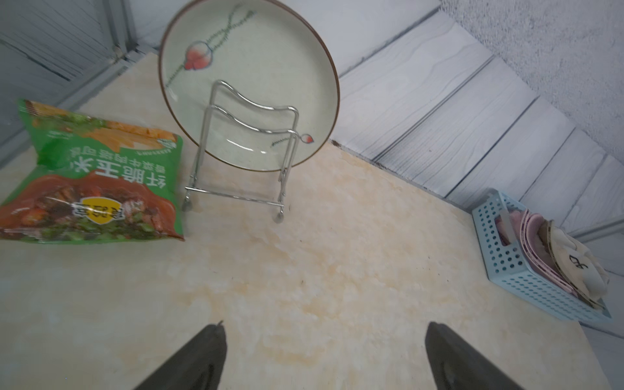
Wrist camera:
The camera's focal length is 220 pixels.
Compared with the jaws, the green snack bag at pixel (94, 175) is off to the left.
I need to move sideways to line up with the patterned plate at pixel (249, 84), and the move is 71 mm to the left.
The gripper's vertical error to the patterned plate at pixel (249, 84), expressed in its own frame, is 91 mm up.
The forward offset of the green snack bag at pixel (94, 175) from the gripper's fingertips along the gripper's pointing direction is 119 mm.
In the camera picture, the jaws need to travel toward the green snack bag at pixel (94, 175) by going up.
